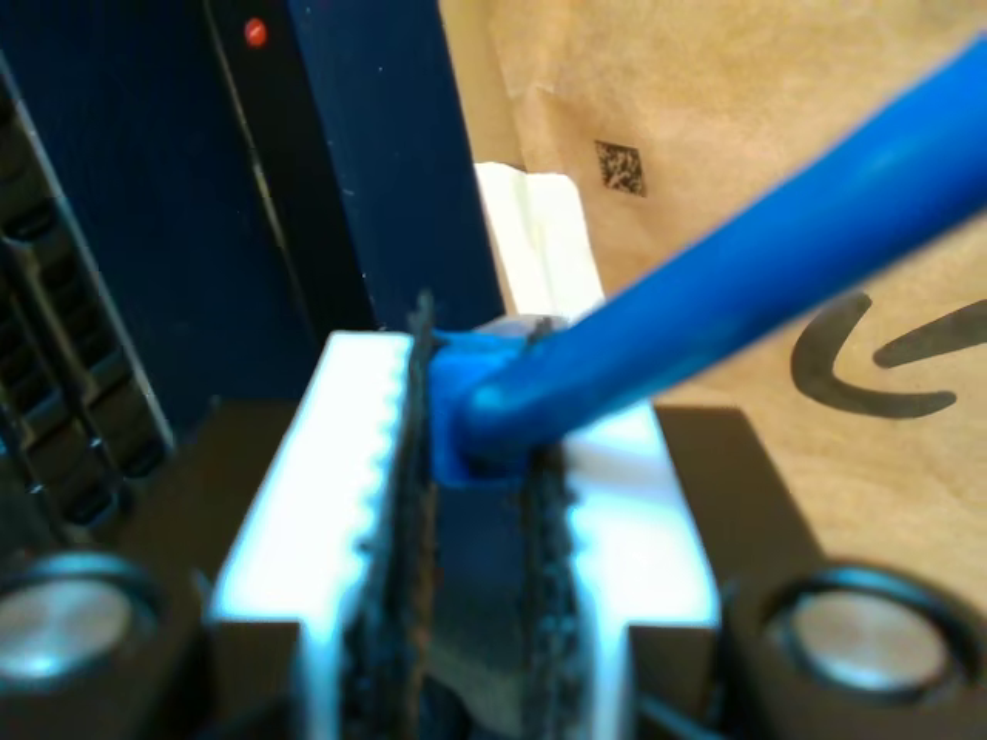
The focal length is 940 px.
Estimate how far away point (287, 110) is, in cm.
44.8
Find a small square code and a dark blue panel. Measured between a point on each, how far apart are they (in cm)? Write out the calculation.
Small square code: at (620, 168), depth ≈ 33.0 cm
Dark blue panel: at (387, 171), depth ≈ 45.0 cm
Offset in the image plane ≈ 9.9 cm
Depth offset = 45.0 - 33.0 = 12.0 cm
Distance = √(offset in the image plane² + depth offset²) = √(9.9² + 12.0²) = 15.6 cm
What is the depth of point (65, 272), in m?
0.342
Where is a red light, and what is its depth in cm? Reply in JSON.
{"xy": [255, 31], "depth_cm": 42.8}
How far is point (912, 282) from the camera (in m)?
0.305
